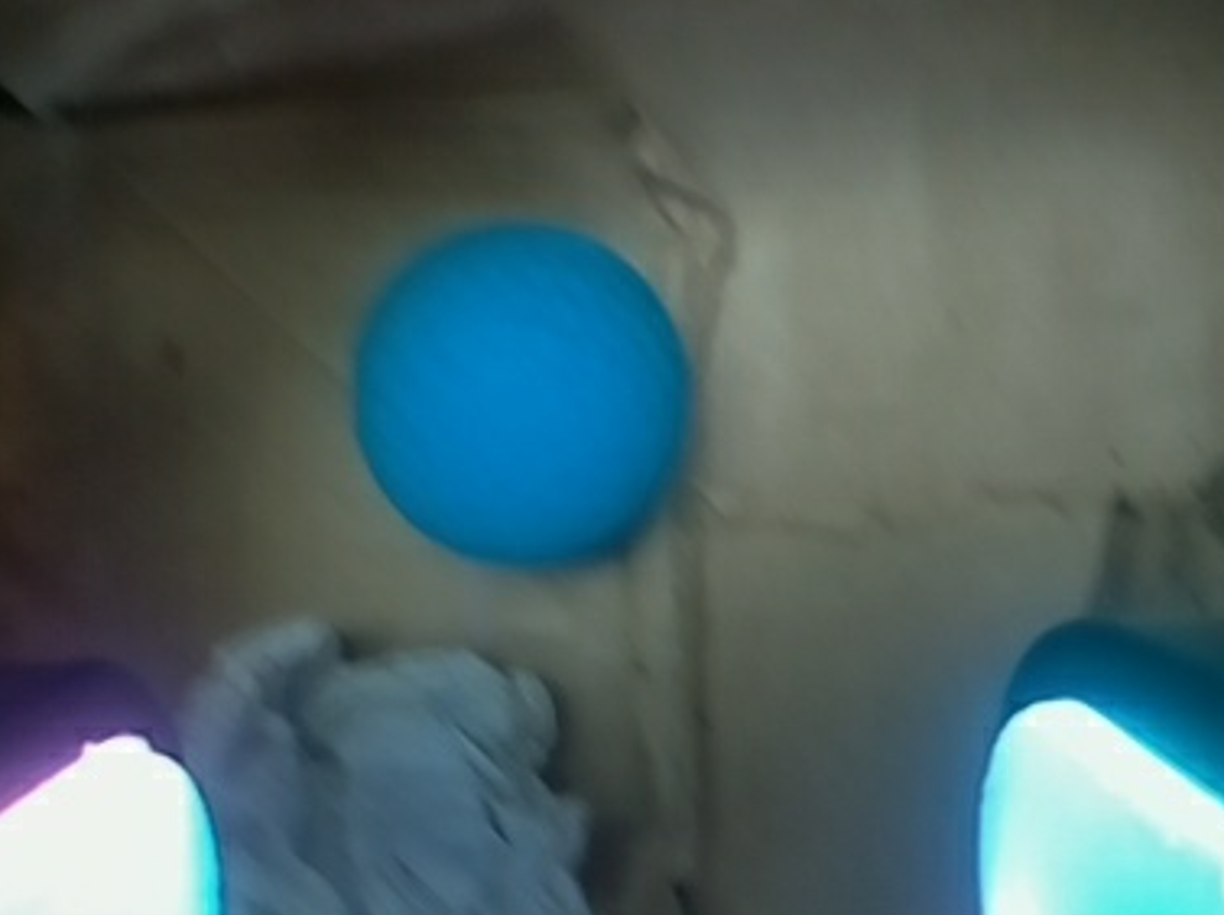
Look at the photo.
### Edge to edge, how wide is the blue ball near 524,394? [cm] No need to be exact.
4 cm

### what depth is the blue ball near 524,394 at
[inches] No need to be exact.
5 in

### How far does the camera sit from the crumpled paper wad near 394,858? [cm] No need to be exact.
11 cm

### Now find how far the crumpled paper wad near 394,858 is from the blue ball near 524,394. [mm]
53 mm

